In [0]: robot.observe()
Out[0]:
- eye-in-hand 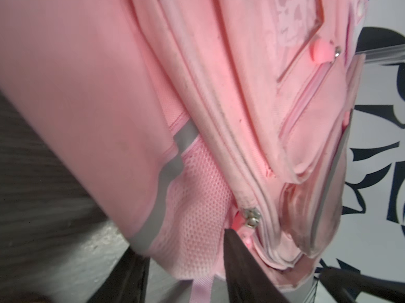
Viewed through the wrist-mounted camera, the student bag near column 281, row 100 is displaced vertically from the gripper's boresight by 63 mm up.
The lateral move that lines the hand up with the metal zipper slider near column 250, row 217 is 47 mm to the right.
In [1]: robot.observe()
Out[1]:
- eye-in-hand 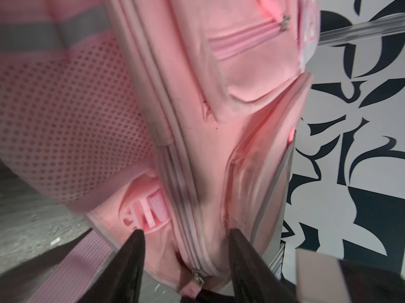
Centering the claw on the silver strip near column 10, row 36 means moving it 63 mm to the left and 91 mm up.
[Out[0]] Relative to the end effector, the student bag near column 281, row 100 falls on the right.
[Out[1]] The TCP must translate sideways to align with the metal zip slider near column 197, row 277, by 12 mm to the right.
